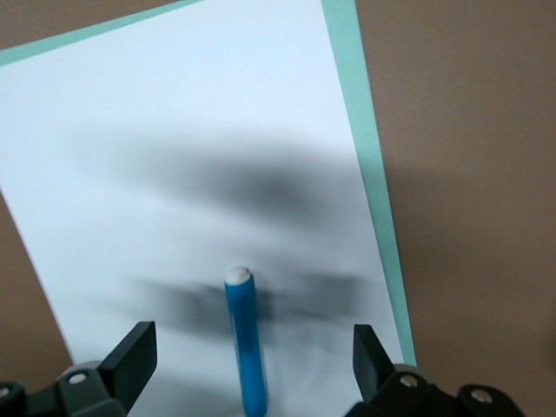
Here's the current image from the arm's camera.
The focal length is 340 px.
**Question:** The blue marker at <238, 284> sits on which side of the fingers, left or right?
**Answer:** left

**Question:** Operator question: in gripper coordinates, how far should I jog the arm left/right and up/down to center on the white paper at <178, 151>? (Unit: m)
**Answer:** left: 0.047m / up: 0.089m

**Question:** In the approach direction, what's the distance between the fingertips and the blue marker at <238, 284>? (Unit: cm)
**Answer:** 3.5cm

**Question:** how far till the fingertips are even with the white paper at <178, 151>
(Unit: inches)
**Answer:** 1.6in

